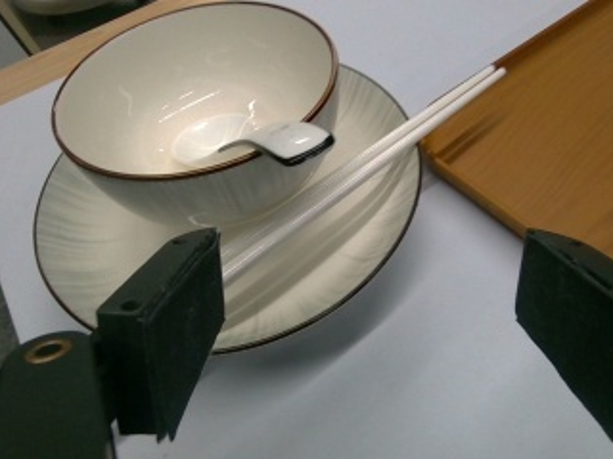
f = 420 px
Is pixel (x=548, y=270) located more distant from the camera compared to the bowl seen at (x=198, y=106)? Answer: no
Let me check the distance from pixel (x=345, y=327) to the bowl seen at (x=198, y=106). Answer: 12.4 centimetres
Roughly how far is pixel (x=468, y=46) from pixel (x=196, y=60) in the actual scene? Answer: 18.3 centimetres
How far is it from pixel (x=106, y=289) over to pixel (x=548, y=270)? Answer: 17.0 centimetres
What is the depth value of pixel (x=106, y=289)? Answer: 18.2 centimetres
